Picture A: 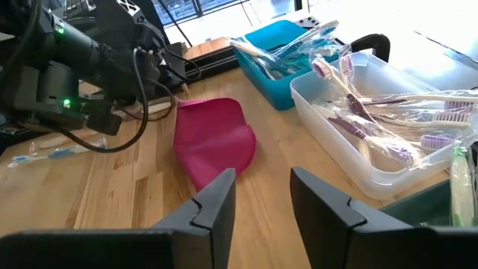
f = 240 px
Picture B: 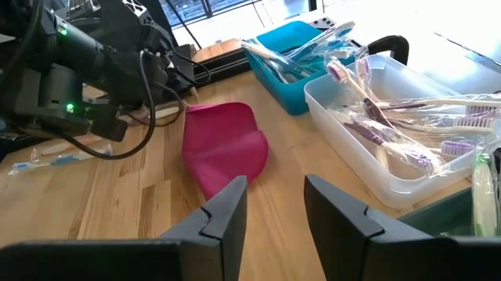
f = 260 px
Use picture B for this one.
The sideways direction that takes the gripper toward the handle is right.
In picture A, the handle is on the right.
